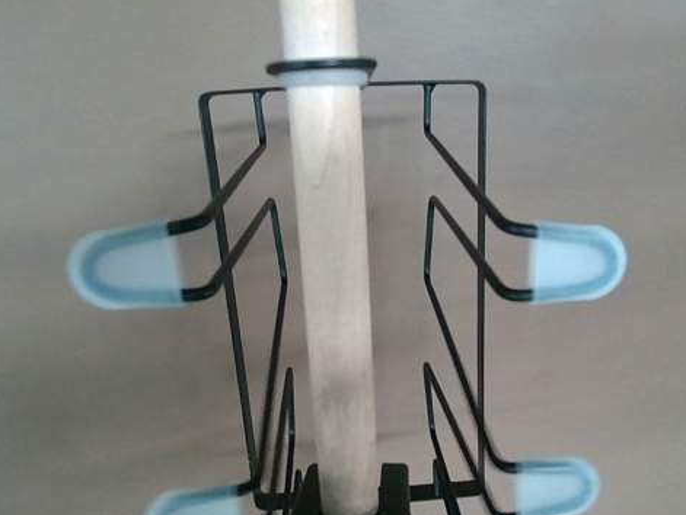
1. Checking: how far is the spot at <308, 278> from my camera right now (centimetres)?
12.1 cm
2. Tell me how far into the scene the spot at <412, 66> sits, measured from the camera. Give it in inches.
14.5 in
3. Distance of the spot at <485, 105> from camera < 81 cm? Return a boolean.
true
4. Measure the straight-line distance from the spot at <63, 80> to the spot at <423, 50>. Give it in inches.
8.7 in
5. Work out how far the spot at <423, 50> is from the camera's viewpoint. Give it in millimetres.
365 mm
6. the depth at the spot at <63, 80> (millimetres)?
362 mm
